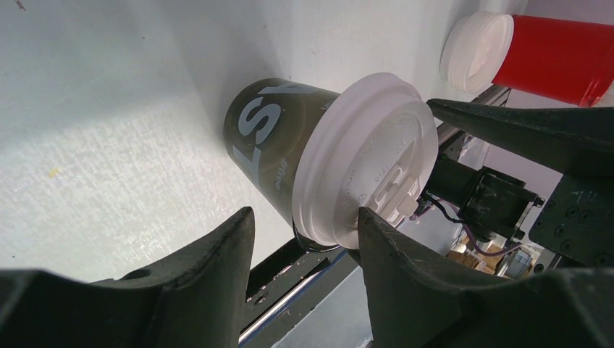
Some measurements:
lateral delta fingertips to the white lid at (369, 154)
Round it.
1 inch right

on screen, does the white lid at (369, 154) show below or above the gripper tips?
above

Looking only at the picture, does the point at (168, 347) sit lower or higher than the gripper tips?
lower

